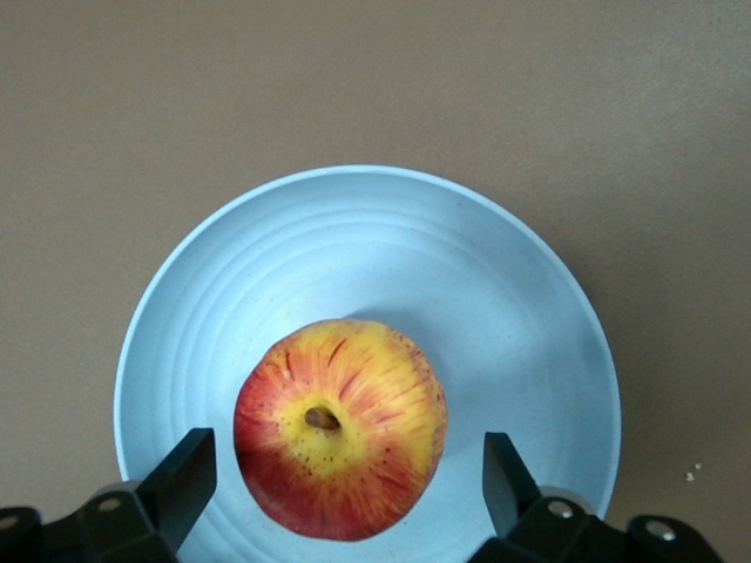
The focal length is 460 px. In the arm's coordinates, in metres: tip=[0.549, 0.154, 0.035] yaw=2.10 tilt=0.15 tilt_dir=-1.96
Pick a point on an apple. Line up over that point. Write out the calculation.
Apple: pixel (340, 411)
Spot straight below the gripper: (350, 458)
Error right in the image: about 0.001 m
Error up in the image: about 0.023 m
Image right, in the arm's axes = (cos(yaw), sin(yaw)) = (cos(2.10), sin(2.10)) = (-0.505, 0.863)
Image up, in the arm's axes = (-sin(yaw), cos(yaw)) = (-0.863, -0.505)
Move = error right * image right + error up * image up = 0.001 * (-0.505, 0.863) + 0.023 * (-0.863, -0.505) = (-0.020, -0.011) m
New position = tip + move = (0.549, 0.154) + (-0.020, -0.011) = (0.529, 0.143) m
Distance to move = sqrt((-0.020)^2 + (-0.011)^2) = 0.023 m
Lined up to begin with (within 0.02 m)? 0.023 >= 0.02, so no
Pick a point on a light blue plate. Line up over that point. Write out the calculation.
Light blue plate: pixel (405, 249)
Spot straight below the gripper: (350, 458)
Error right in the image: about 0.020 m
Error up in the image: about 0.078 m
Image right, in the arm's axes = (cos(yaw), sin(yaw)) = (cos(2.10), sin(2.10)) = (-0.505, 0.863)
Image up, in the arm's axes = (-sin(yaw), cos(yaw)) = (-0.863, -0.505)
Move = error right * image right + error up * image up = 0.020 * (-0.505, 0.863) + 0.078 * (-0.863, -0.505) = (-0.077, -0.022) m
New position = tip + move = (0.549, 0.154) + (-0.077, -0.022) = (0.472, 0.132) m
Distance to move = sqrt((-0.077)^2 + (-0.022)^2) = 0.080 m
Lined up to begin with (within 0.02 m)? 0.080 >= 0.02, so no
